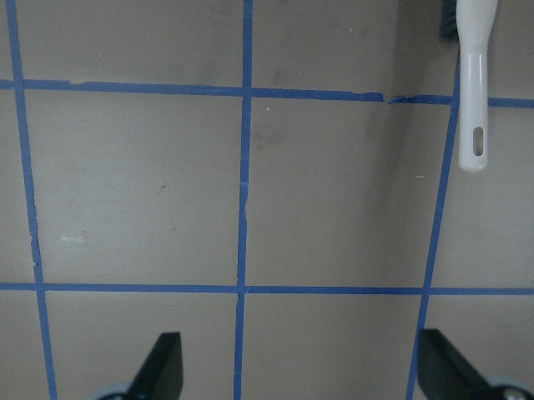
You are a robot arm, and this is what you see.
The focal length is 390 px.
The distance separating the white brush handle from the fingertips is 36.1 cm.
